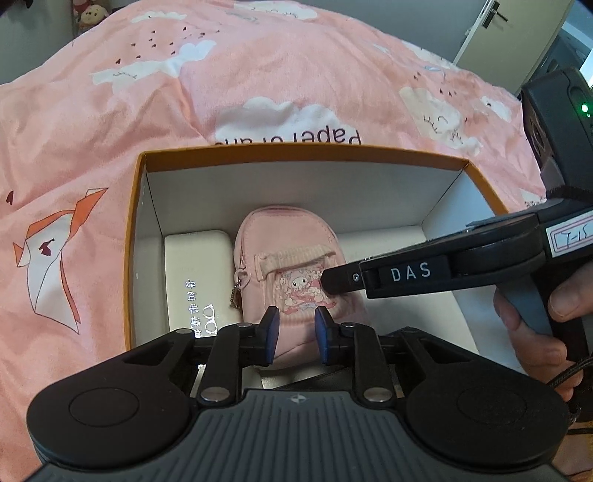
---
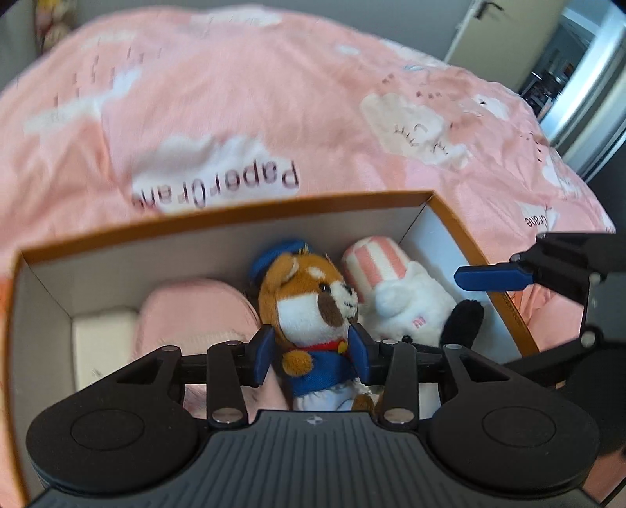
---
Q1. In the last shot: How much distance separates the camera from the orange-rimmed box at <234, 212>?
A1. 0.155 m

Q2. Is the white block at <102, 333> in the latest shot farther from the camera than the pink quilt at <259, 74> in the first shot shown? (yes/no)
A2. No

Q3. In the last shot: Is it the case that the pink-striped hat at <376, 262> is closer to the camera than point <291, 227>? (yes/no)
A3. No

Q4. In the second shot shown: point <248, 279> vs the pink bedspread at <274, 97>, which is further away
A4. The pink bedspread at <274, 97>

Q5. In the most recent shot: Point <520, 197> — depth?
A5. 0.415 m

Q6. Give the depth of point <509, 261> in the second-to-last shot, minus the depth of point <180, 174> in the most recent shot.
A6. -0.171 m

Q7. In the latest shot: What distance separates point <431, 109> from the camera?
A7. 0.438 m

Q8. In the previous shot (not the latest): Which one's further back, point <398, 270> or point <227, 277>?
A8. Point <227, 277>

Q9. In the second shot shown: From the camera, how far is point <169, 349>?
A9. 0.094 m

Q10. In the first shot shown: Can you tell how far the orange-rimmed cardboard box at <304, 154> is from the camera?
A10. 0.183 m

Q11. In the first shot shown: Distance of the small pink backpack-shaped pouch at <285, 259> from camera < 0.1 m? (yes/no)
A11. No

